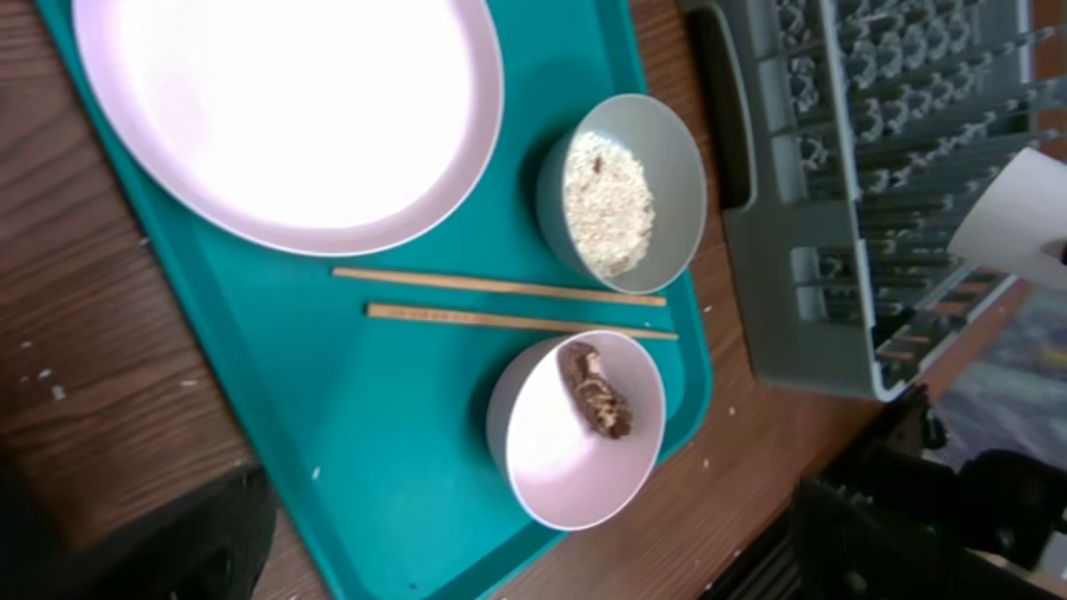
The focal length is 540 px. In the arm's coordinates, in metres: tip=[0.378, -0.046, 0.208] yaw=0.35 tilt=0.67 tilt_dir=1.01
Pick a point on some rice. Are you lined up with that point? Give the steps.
Rice: at (609, 209)
Spot straight below the gripper: (312, 340)
Offset right in the image ≈ 0.185 m
Offset up in the image ≈ 0.078 m
Image right, in the arm's axes = (cos(yaw), sin(yaw)) = (cos(0.35), sin(0.35)) = (0.939, 0.343)
Image up, in the arm's axes = (-sin(yaw), cos(yaw)) = (-0.343, 0.939)
Move = offset right · image right + offset up · image up = 0.185 · (0.939, 0.343) + 0.078 · (-0.343, 0.939) = (0.147, 0.137) m
New position = tip + move = (0.378, -0.046) + (0.147, 0.137) = (0.525, 0.091) m
Length of the move = √(0.147² + 0.137²) = 0.201 m
Lined up (within 0.02 m)? 0.201 ≥ 0.02, so no
